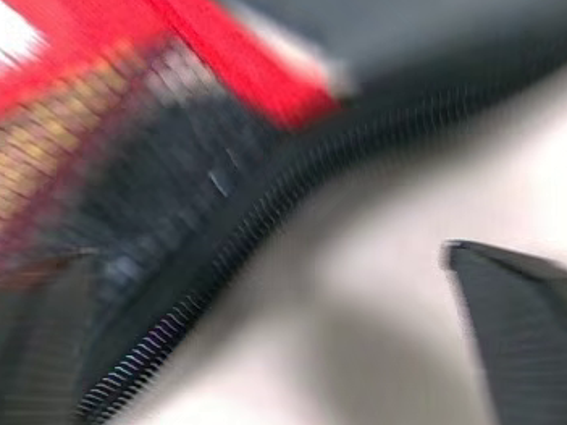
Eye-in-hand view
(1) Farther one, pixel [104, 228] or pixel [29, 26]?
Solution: pixel [29, 26]
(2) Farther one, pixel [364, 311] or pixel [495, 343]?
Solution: pixel [364, 311]
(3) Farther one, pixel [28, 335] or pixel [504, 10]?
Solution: pixel [504, 10]
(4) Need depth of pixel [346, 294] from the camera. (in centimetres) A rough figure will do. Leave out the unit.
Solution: 14
